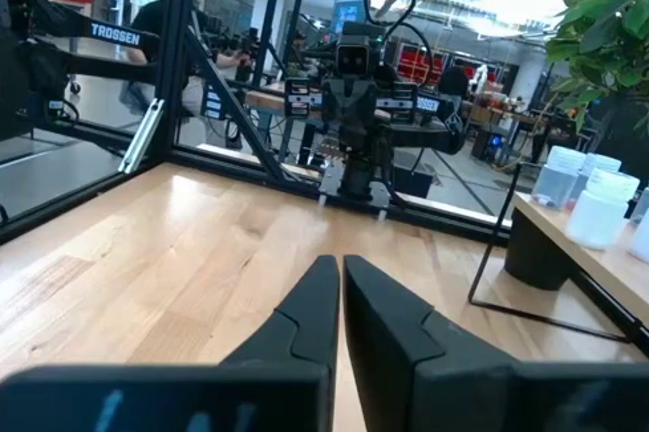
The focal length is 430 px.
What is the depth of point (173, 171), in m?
0.751
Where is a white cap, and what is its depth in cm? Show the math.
Position in the image: (564, 161)
Edges: (548, 155), (582, 164)
Size in pixels = sqrt((582 - 548)^2 + (164 - 155)^2) = 35 px
True size ≈ 3.4 cm
Distance from the camera = focal length * true size / size in pixels = 430 * 3.4 / 35 = 41.8 cm
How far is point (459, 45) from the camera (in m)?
3.806
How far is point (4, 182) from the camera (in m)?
2.722
